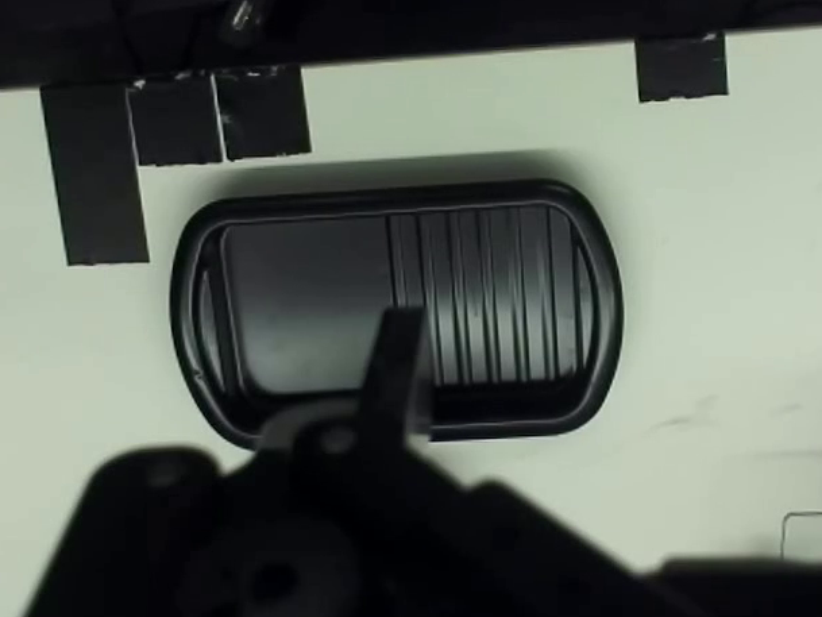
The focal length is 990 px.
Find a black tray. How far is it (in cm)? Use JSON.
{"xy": [489, 251], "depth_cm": 57.6}
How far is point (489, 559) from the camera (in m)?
0.088
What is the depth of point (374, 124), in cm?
56.9
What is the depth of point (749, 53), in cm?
54.8
